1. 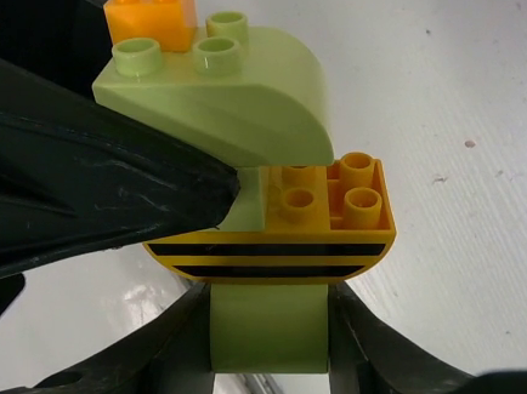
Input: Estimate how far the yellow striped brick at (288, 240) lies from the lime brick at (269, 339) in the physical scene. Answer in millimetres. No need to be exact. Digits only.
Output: 32
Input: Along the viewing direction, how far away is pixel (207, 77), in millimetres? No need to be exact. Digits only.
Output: 96
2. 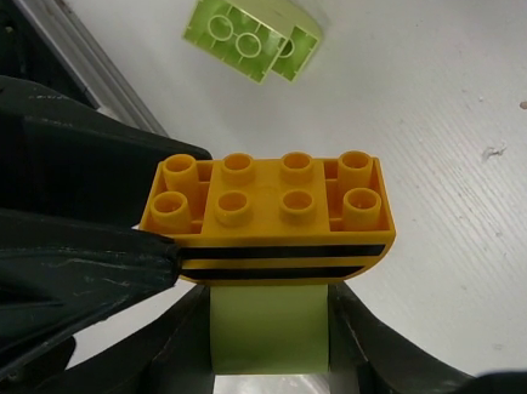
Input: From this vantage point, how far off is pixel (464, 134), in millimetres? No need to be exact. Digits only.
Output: 241
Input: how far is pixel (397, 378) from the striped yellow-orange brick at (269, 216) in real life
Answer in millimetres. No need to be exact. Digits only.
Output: 60
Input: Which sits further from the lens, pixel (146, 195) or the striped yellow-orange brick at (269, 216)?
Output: pixel (146, 195)
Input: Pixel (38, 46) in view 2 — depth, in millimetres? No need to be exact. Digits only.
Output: 406
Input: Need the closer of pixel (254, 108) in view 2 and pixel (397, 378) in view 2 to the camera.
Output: pixel (397, 378) in view 2
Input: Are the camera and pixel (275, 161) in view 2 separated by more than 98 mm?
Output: yes
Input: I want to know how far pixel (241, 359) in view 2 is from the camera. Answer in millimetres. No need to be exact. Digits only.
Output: 130
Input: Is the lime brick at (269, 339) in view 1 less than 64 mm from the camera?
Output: no
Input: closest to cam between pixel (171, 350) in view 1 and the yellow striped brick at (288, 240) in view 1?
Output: pixel (171, 350) in view 1
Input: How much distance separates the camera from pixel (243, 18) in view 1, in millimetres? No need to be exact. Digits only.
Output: 110
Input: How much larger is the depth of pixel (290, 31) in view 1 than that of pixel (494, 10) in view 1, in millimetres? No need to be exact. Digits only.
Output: 50
